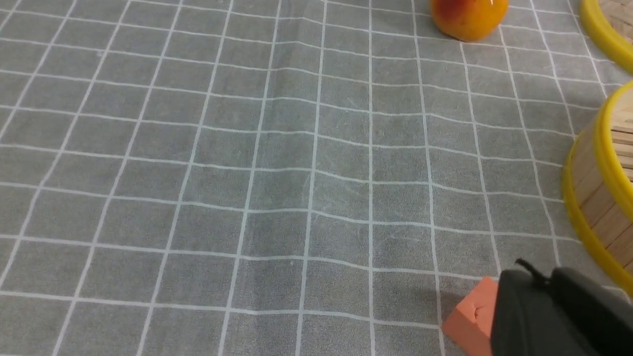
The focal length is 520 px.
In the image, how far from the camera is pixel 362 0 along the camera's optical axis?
0.570 meters

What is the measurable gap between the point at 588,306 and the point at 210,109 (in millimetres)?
390

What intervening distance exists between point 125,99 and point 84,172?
0.080 m

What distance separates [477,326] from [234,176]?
0.686 ft

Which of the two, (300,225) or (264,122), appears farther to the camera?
(264,122)

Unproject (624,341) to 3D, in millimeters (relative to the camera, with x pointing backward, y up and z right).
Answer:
(-87, -28, 52)

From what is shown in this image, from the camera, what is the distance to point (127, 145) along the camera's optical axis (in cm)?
41.8

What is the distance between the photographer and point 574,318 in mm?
93

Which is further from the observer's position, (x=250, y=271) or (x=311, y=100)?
(x=311, y=100)

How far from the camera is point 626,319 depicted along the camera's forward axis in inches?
3.66

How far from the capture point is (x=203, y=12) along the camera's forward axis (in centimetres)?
53.1

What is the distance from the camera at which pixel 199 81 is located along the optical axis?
1.544ft

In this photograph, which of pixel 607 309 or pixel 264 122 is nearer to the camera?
pixel 607 309

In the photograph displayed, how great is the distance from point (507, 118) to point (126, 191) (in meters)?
0.335

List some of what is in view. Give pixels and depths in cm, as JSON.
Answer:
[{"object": "orange cube", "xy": [471, 320], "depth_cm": 31.6}]

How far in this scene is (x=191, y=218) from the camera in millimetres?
383

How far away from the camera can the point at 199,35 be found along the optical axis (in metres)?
0.508

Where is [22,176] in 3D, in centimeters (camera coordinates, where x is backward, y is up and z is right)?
(-39.1, 0.1, -21.4)
